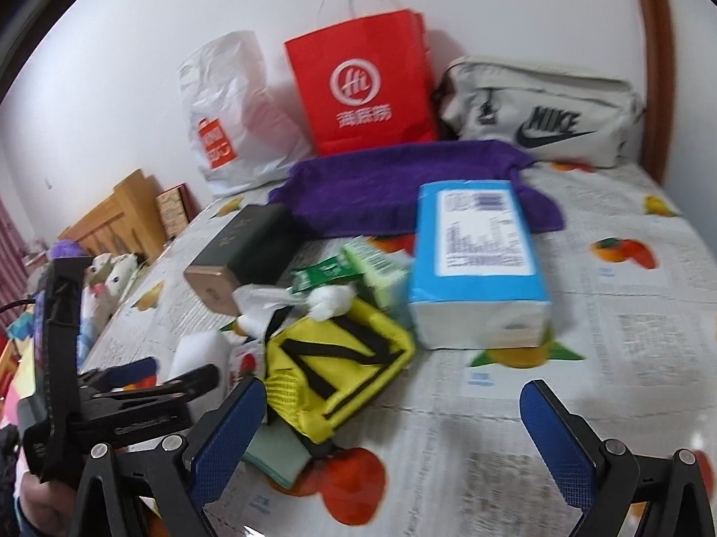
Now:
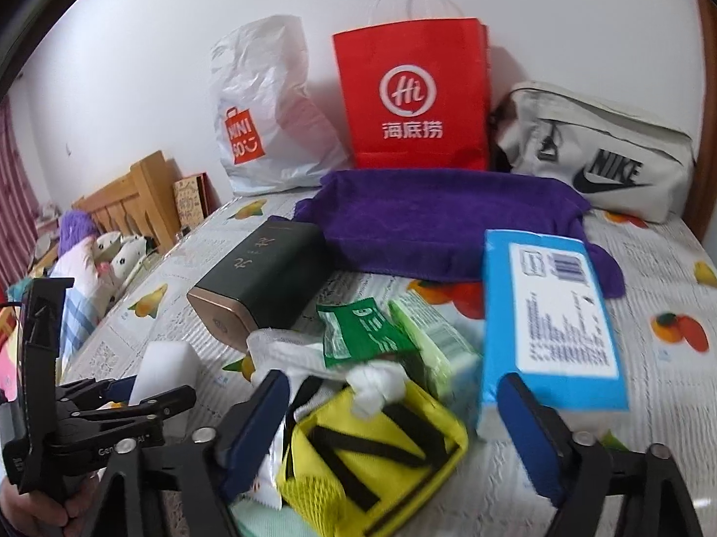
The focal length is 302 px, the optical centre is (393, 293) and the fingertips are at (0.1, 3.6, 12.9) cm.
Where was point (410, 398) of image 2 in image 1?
[357, 310]
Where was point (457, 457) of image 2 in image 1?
[404, 358]
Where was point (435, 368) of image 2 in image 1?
[376, 285]
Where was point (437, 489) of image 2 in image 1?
[388, 382]
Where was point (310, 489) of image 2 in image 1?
[279, 380]
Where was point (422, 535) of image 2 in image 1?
[384, 433]
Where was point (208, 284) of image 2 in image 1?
[200, 261]
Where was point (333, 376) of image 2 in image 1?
[297, 302]
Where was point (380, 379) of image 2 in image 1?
[329, 293]
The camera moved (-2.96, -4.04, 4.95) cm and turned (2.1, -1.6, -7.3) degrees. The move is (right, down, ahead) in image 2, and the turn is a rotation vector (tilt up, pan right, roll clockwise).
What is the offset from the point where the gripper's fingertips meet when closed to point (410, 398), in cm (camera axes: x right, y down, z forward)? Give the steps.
In image 1: (357, 310)
Lens distortion: small
With the camera's turn undone = (357, 310) rotated by (-2.1, 1.6, 7.3) degrees = (363, 317)
Disparity in y = 317 − 398 = -81 px
Pixels from centre = 317 − 293 = 24 px
Depth = (focal length × move down − pixels from centre × move ahead) / disparity = (302 × (-4.04) − 24 × 4.95) / (-81) = (-1220.08 − 118.8) / (-81) = -1338.88 / (-81) = 16.5 cm
Right of the camera ≈ 1.0 cm
Down from the camera ≈ 6.0 cm
Offset = (right, down, depth) − fingertips = (1.0, 6.0, 16.5) − (0.1, 3.6, 12.9) = (0.9, 2.4, 3.6) cm
Would closing now pinch that exact spot? no
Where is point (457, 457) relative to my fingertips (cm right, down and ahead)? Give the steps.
In image 1: (404, 358)
Lens distortion: too large to triangulate
Estimated depth ≈ 15.0 cm
Right of the camera ≈ 3.7 cm
Down from the camera ≈ 9.3 cm
Offset = (right, down, depth) − fingertips = (3.7, 9.3, 15.0) − (0.1, 3.6, 12.9) = (3.6, 5.7, 2.1) cm
Would closing now pinch that exact spot? no
